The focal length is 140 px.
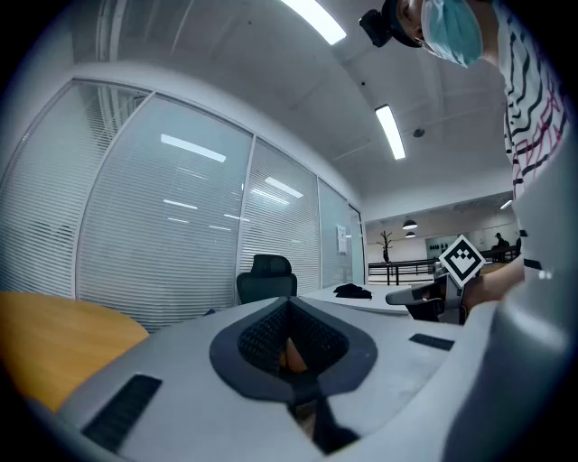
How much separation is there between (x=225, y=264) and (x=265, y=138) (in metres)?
1.384

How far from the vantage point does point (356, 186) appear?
3.375 meters

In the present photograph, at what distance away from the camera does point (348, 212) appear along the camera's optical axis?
2.671 metres

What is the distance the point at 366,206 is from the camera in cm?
335.2

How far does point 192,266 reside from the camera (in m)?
0.766

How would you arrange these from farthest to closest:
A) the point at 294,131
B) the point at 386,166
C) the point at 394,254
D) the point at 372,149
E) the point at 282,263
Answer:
the point at 394,254, the point at 386,166, the point at 372,149, the point at 294,131, the point at 282,263

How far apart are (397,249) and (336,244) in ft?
11.266

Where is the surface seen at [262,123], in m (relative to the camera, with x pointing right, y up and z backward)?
(-0.311, 1.315, -1.390)

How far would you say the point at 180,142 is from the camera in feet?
2.512

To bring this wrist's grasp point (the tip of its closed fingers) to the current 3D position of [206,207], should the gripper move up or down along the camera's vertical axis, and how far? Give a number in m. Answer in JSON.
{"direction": "up", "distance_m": 0.217}

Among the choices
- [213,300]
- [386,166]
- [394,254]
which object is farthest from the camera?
[394,254]

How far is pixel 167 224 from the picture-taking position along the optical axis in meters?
0.692

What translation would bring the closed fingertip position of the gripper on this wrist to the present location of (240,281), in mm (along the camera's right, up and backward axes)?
(-334, -300, -770)

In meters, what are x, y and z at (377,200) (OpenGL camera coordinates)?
(2.354, 0.791, -3.147)

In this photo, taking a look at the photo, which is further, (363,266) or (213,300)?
(363,266)

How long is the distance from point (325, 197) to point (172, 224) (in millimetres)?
1971

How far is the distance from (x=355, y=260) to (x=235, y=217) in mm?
2548

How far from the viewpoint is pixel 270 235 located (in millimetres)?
1232

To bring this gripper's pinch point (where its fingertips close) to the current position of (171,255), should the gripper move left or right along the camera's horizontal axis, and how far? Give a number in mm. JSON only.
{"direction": "left", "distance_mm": 729}

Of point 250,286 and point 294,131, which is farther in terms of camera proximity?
point 294,131

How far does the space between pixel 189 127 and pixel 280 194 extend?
3.442ft

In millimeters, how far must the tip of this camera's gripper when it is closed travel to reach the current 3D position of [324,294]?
1409

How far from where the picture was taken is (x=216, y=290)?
2.754ft

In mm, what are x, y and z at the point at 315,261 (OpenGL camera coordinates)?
(341, -375, -1635)

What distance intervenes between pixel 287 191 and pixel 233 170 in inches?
24.82

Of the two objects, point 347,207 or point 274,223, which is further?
point 347,207

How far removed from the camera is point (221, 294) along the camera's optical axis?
33.79 inches
